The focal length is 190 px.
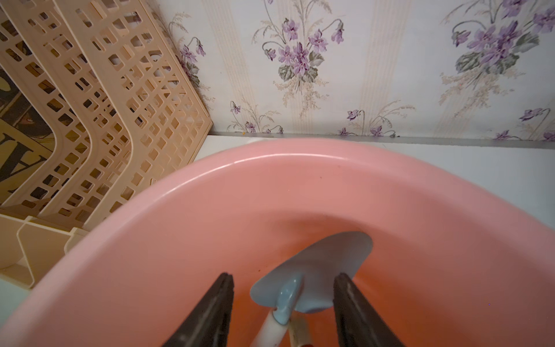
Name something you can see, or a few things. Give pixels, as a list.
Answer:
- trowel [324,263]

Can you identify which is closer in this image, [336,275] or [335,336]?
[336,275]

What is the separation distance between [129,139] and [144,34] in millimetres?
156

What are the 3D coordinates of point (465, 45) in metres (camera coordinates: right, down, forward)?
(0.223, -0.141, 0.233)

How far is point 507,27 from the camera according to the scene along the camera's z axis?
21.3 cm

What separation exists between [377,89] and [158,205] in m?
0.313

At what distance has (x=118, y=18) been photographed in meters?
0.230

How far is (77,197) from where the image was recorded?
0.277 m

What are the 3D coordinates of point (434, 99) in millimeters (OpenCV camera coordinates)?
(227, -99, 284)

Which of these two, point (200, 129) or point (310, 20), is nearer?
point (310, 20)

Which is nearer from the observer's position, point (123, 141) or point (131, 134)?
point (131, 134)

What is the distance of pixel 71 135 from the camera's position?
319 mm

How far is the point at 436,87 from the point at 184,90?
0.389 meters

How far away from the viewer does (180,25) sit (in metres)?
0.287

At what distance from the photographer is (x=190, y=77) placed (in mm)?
352

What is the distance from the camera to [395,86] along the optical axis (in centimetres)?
28.5

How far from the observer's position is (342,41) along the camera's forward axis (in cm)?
25.9

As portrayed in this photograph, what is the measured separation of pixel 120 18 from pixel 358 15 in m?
0.284
